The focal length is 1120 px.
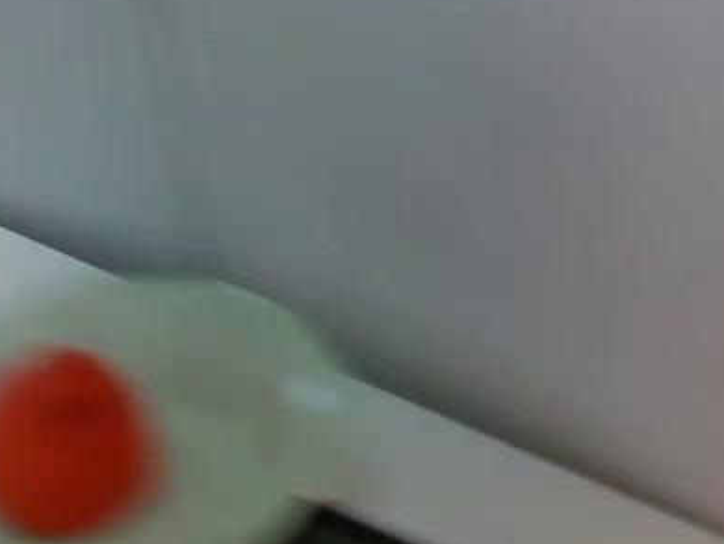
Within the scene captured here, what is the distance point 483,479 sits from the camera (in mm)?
526

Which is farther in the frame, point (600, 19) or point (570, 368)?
point (570, 368)

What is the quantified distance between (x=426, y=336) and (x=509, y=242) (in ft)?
0.288

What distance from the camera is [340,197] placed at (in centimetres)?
56.7

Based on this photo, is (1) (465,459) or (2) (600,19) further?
(1) (465,459)

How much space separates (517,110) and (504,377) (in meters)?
0.148

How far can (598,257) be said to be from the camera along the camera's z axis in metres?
0.486

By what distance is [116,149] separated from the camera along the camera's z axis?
66.1 cm

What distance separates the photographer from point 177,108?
0.611m

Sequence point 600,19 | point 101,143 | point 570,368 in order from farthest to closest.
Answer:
point 101,143 > point 570,368 > point 600,19

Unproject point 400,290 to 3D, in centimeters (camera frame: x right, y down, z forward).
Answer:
(1.9, 0.9, 57.3)

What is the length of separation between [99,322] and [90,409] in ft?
0.371

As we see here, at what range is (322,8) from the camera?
0.514 m

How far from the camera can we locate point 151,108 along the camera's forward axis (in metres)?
0.624

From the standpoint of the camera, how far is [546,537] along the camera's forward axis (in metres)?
0.494

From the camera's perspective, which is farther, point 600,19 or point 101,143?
point 101,143

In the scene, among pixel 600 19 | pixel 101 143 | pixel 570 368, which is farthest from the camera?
pixel 101 143

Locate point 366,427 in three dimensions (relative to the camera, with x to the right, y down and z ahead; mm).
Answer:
(2, 77, 559)

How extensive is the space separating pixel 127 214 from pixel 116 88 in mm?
89

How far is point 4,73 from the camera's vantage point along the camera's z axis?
2.261 ft

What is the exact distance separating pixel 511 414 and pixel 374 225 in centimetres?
11.6

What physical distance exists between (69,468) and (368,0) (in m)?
0.240

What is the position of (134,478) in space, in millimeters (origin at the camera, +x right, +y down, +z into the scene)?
(-99, 90, 492)
